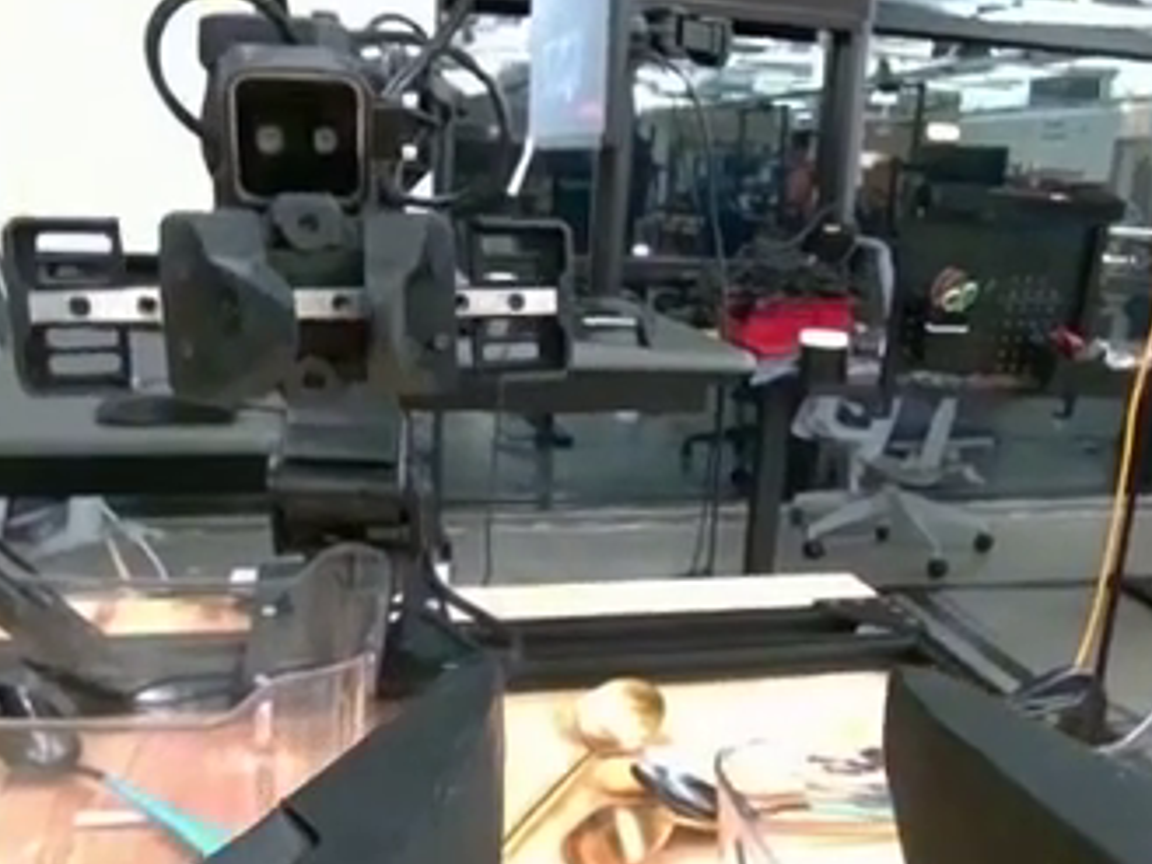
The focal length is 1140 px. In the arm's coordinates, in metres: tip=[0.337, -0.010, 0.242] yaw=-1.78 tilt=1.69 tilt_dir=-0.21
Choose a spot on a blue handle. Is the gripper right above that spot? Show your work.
Blue handle: at (131, 795)
Where the gripper would land: below the picture
Offset right in the picture ≈ -0.209 m
Offset up in the picture ≈ 0.342 m
Picture right, in the arm's axes = (cos(yaw), sin(yaw)) = (cos(-1.78), sin(-1.78)) = (-0.208, -0.978)
Picture up, in the arm's axes = (-sin(yaw), cos(yaw)) = (0.978, -0.208)
Move = offset right × picture right + offset up × picture up = -0.209 × (-0.208, -0.978) + 0.342 × (0.978, -0.208) = (0.378, 0.133) m
Target = tip + move = (0.337, -0.010) + (0.378, 0.133) = (0.715, 0.123) m
Length of the move = √(0.378² + 0.133²) = 0.401 m
Lined up (within 0.02 m)? 0.401 ≥ 0.02, so no
